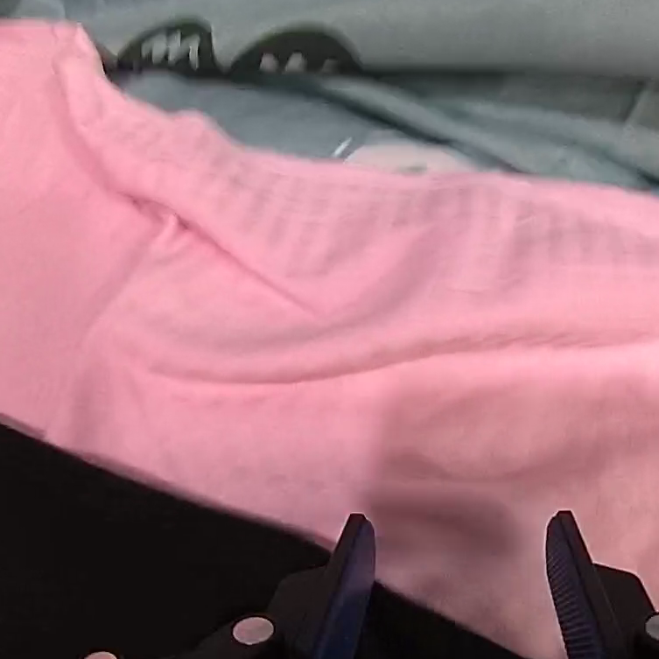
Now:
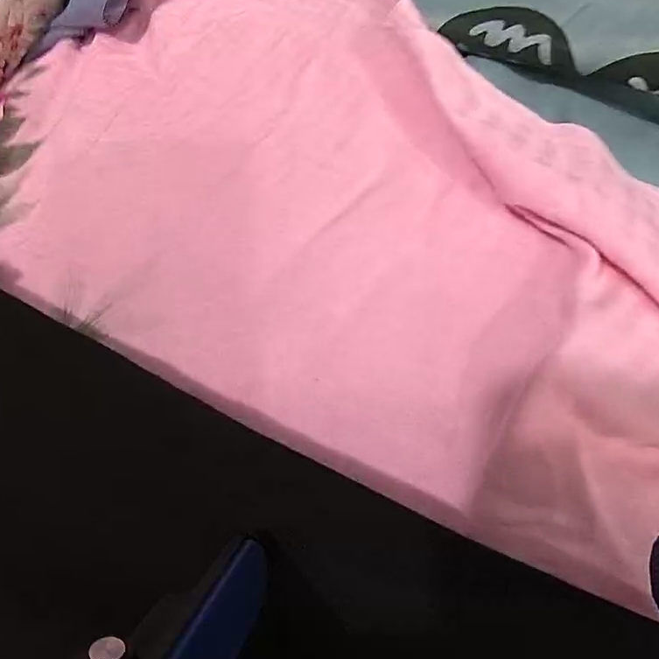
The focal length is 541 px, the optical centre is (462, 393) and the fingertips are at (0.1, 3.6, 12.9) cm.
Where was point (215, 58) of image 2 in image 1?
out of view
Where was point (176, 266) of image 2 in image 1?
out of view
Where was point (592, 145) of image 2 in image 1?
[198, 127]
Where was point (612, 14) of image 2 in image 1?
[256, 6]
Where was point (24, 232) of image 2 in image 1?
out of view
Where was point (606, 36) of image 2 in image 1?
[246, 27]
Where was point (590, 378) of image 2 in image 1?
[133, 322]
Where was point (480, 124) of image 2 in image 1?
[100, 130]
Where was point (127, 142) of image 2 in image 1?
out of view
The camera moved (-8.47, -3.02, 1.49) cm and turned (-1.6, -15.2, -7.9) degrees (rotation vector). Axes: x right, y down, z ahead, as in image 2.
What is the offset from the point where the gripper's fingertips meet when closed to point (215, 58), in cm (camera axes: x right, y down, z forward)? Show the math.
Match in image 1: out of view, so can't triangulate
Estimated depth ≈ 21.3 cm
Right of the camera ≈ -12.4 cm
Down from the camera ≈ -16.9 cm
From the fingertips = (right, down, depth) - fingertips = (-12.4, -16.9, 21.3) - (0.1, 3.6, 12.9) = (-12.5, -20.5, 8.4) cm
If I closed now, would that point be between the fingertips? no
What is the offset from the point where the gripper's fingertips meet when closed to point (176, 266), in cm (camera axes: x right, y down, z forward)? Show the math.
Match in image 1: out of view, so can't triangulate
Estimated depth ≈ 16.0 cm
Right of the camera ≈ -9.6 cm
Down from the camera ≈ -4.3 cm
From the fingertips = (right, down, depth) - fingertips = (-9.6, -4.3, 16.0) - (0.1, 3.6, 12.9) = (-9.7, -7.9, 3.1) cm
If I closed now, would that point be between the fingertips? no
